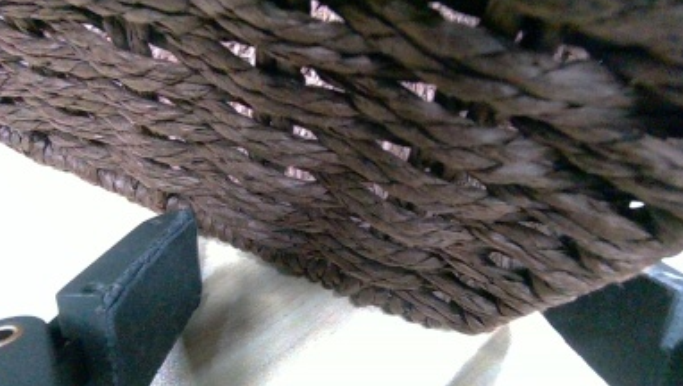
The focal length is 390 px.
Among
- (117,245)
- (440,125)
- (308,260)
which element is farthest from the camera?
(308,260)

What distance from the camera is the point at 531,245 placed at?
6.0 cm

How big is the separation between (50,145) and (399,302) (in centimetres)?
10.3

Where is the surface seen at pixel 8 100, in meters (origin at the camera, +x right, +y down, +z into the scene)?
(-0.083, -0.023, 0.093)

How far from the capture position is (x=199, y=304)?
97 millimetres

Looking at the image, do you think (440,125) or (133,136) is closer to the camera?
(440,125)

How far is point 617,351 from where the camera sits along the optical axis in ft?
0.22

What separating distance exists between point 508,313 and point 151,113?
3.15 inches

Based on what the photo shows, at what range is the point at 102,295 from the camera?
0.05m

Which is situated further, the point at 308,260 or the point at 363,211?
the point at 308,260

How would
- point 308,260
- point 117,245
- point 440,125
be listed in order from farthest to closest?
point 308,260, point 117,245, point 440,125

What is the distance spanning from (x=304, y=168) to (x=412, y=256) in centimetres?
2.8

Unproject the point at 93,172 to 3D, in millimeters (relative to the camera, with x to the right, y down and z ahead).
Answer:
(-68, -6, 103)

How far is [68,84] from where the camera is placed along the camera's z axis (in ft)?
0.25

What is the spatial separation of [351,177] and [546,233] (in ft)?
0.10

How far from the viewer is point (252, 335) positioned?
0.310ft

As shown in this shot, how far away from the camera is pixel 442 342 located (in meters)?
0.10

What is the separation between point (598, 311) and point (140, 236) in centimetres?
8.5

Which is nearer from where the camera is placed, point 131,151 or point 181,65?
point 181,65

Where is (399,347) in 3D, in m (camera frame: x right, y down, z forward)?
(0.015, 0.039, 0.097)

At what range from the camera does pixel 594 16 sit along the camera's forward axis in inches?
1.26

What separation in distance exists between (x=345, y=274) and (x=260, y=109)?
0.05 meters

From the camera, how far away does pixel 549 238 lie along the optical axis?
0.193 ft
